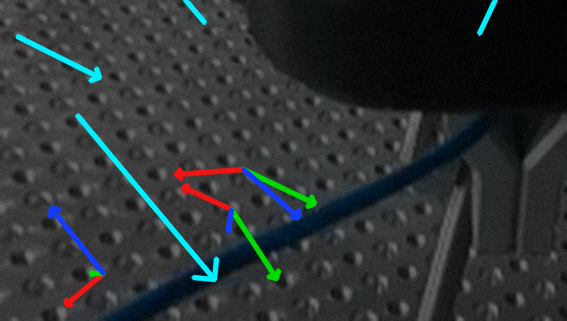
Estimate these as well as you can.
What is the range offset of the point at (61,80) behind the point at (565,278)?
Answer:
approx. 0.069 m
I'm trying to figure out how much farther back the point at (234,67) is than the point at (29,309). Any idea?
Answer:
approx. 0.139 m
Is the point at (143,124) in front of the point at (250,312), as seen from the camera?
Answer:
no
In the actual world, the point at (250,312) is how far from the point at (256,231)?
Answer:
approx. 0.042 m
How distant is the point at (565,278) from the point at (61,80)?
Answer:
approx. 0.221 m
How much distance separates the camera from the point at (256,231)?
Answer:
approx. 0.349 m
